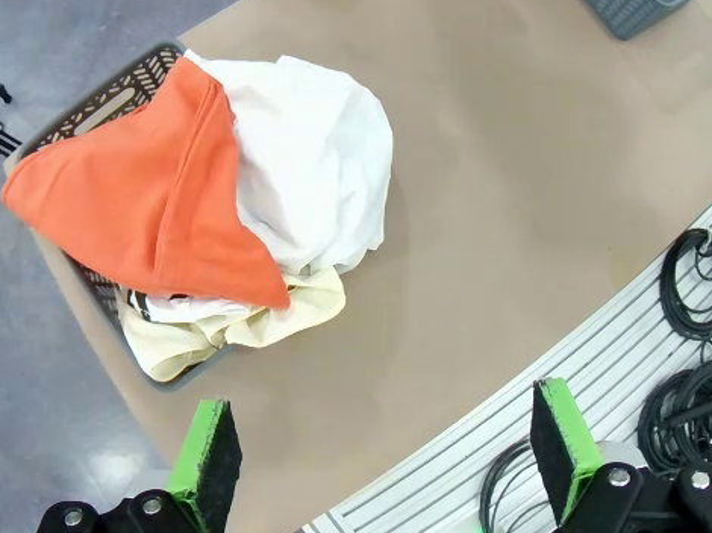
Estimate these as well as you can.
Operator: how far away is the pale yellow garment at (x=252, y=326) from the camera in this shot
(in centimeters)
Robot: 48.1 cm
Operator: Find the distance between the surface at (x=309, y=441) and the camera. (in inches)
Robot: 24.1 in
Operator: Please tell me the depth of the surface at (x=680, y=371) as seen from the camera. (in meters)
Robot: 0.777 m
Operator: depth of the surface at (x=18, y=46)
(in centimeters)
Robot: 151.7 cm
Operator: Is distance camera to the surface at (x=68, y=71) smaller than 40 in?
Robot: no
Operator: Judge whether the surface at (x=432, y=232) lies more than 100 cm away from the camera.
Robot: no
